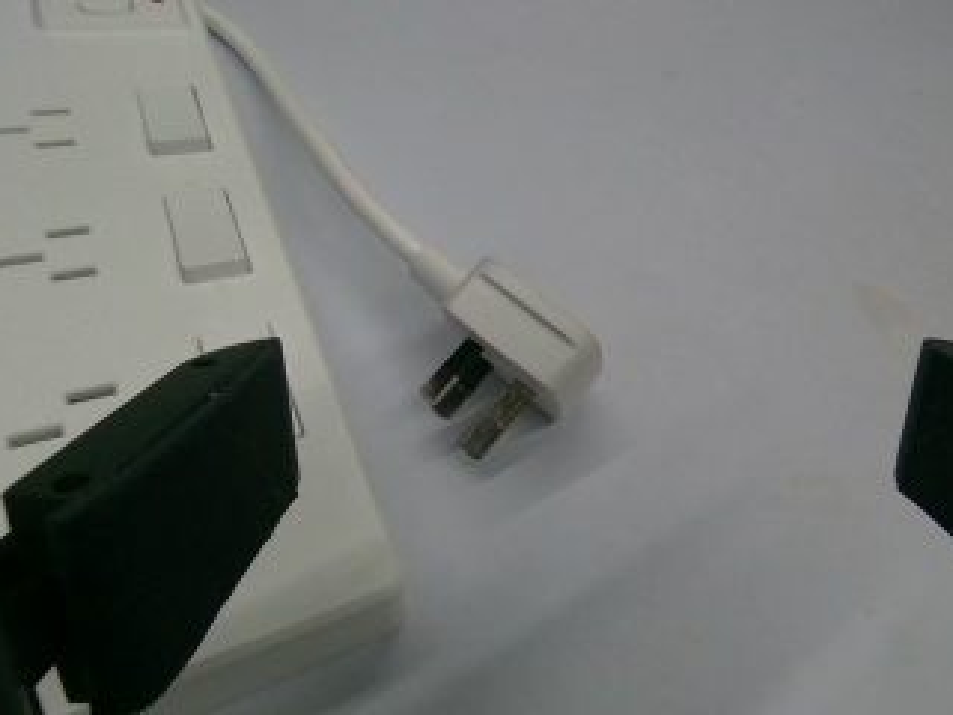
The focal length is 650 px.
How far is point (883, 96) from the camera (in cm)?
33.1
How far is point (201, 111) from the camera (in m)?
0.170
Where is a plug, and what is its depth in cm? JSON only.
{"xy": [528, 344], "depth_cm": 14.0}
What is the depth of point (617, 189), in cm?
23.2
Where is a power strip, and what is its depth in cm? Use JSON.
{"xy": [105, 260], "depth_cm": 13.7}
